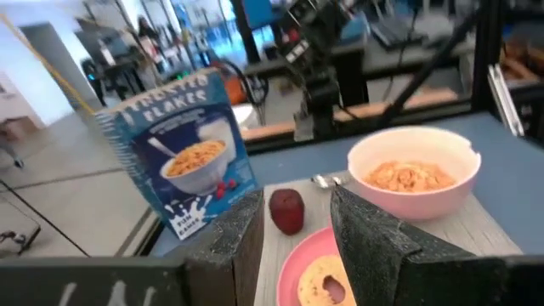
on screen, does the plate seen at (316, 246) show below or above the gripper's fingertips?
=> below
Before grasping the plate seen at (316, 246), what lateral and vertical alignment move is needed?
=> 5.2 centimetres to the right and 21.1 centimetres down
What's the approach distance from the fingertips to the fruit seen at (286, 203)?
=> 28.3 centimetres
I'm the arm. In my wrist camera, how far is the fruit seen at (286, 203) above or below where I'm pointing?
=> 16.2 centimetres down
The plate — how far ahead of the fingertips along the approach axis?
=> 24.1 centimetres
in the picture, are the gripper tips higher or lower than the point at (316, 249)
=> higher
